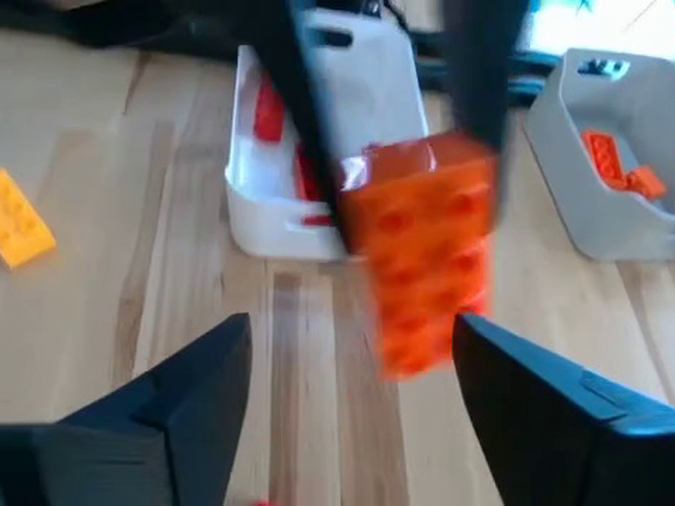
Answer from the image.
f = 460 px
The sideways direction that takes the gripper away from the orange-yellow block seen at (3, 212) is right.
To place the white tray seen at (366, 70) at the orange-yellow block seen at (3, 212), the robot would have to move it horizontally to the left in the image.
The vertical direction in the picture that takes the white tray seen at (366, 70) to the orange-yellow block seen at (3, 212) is down.
